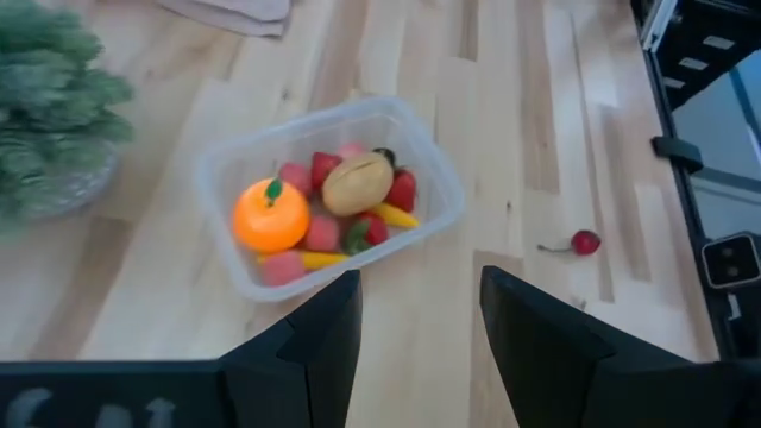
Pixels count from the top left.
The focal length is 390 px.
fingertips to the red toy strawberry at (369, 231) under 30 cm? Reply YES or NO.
YES

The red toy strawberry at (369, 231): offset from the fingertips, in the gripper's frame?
left: 2.2 cm, then down: 5.2 cm, then forward: 17.1 cm

